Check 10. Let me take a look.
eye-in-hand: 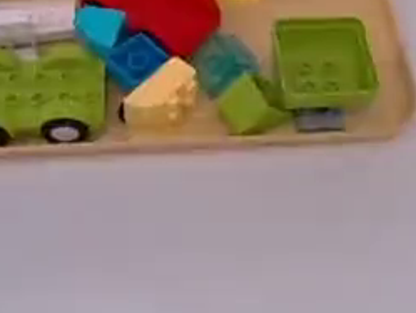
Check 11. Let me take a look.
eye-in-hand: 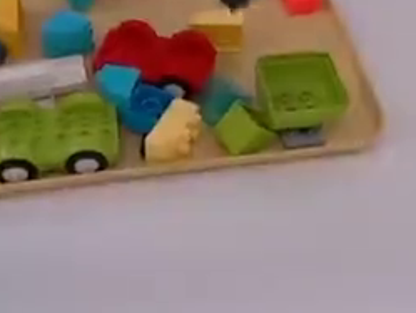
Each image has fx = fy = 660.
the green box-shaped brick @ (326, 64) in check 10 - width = 7cm.
